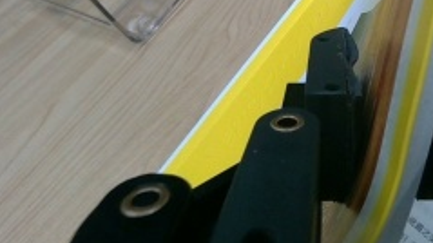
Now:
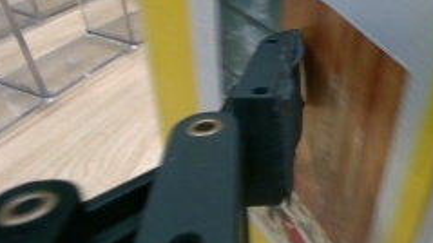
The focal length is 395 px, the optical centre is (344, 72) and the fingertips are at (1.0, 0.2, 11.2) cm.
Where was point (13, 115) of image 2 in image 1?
out of view
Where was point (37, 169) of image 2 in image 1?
[213, 23]
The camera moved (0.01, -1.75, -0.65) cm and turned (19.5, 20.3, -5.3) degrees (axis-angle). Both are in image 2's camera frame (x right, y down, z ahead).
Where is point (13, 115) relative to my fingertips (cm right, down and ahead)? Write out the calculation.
Match in image 1: out of view, so can't triangulate
Estimated depth ≈ 25.3 cm
Right of the camera ≈ -21.5 cm
Down from the camera ≈ 2.7 cm
Offset = (right, down, depth) − fingertips = (-21.5, 2.7, 25.3) − (1.0, 0.2, 11.2) = (-22.5, 2.5, 14.1) cm
If I closed now, would that point be between the fingertips? no
